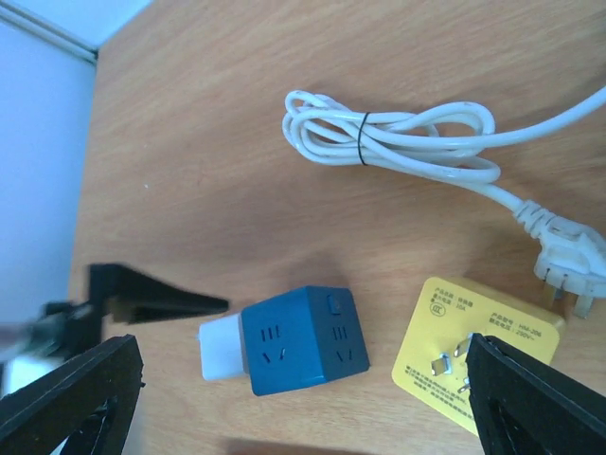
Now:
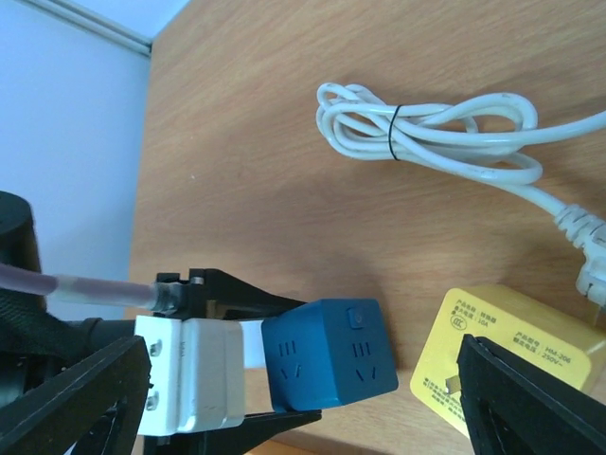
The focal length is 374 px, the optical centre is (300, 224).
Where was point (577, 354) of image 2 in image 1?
[546, 327]
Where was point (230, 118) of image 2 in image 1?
[188, 127]
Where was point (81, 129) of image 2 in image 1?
[15, 135]
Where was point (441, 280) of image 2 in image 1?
[410, 276]
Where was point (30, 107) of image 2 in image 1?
out of view
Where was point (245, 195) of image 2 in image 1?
[205, 203]
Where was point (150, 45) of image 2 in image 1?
[95, 51]
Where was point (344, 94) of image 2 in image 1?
[312, 101]
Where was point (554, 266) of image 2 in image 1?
[512, 258]
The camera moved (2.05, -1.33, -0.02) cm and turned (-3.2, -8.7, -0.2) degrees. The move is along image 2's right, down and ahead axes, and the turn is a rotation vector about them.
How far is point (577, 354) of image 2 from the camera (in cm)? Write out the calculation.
In image 1: (546, 327)
Lens distortion: small
Corrected for the turn = (546, 327) rotated by (3.2, 8.7, 0.2) degrees = (632, 317)
Shift in x = 632 - 577 = 55 px
Pixels from centre = 632 - 300 = 332 px
Depth = (focal length · move right - pixels from centre · move ahead) / shift = (374 · 2.05 - 332 · (-0.02)) / 55 = (766.7 - (-6.64)) / 55 = 773.34 / 55 = 14.1 cm
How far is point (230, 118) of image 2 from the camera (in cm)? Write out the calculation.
In image 1: (188, 127)
Lens distortion: small
Corrected for the turn = (188, 127) rotated by (3.2, 8.7, 0.2) degrees = (247, 108)
Shift in x = 247 - 230 = 17 px
Pixels from centre = 247 - 300 = -53 px
Depth = (focal length · move right - pixels from centre · move ahead) / shift = (374 · 2.05 - (-53) · (-0.02)) / 17 = (766.7 - 1.06) / 17 = 765.64 / 17 = 45.0 cm
